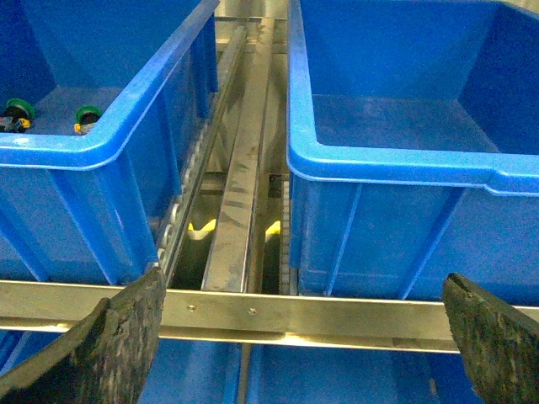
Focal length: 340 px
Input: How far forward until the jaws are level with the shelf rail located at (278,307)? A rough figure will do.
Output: roughly 132 mm
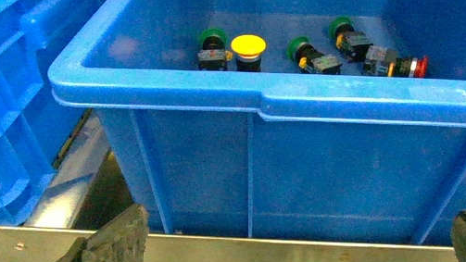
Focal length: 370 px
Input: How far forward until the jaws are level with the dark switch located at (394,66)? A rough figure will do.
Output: roughly 375 mm
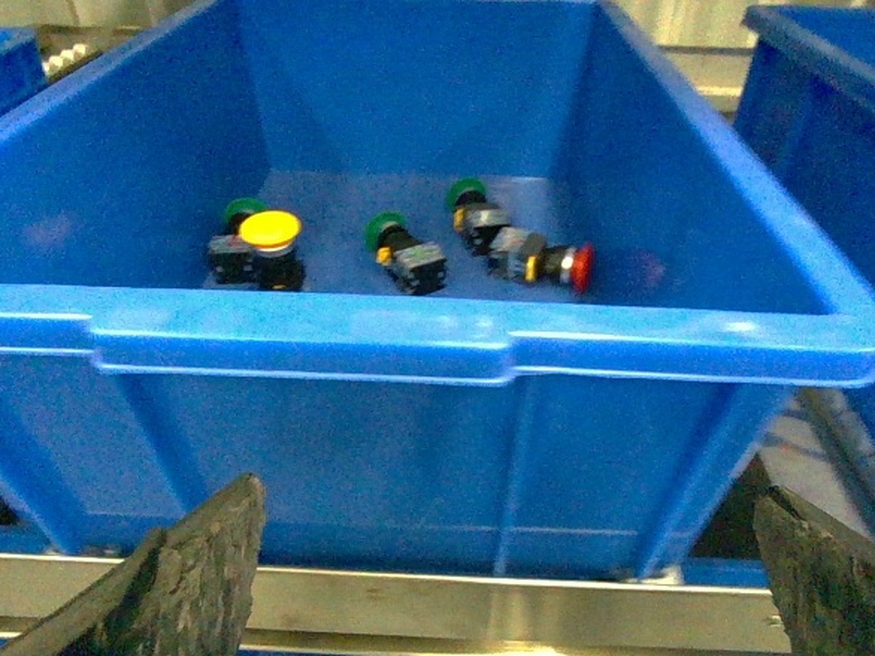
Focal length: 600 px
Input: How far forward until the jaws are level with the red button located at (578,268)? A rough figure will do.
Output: roughly 344 mm
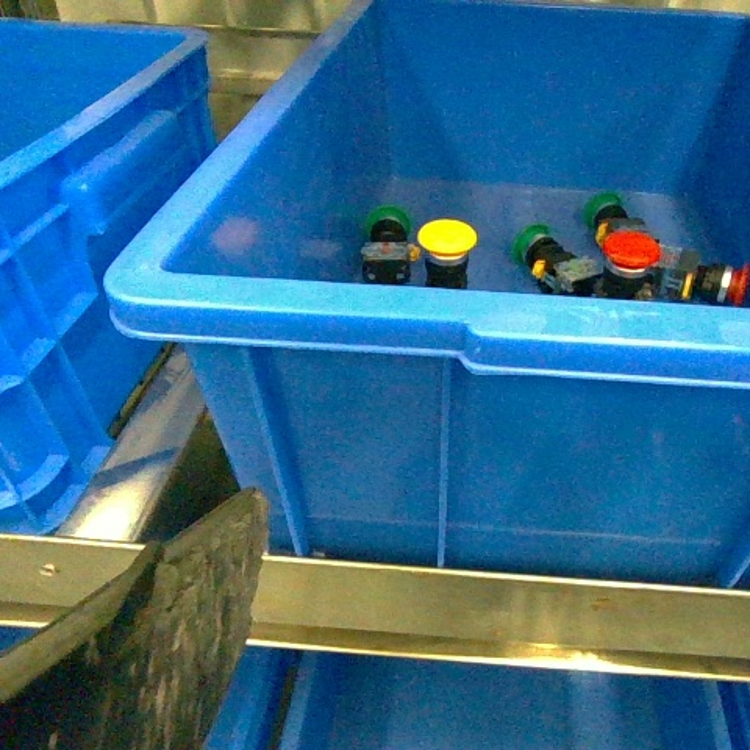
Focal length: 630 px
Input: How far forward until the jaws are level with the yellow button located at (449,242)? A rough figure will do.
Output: roughly 342 mm
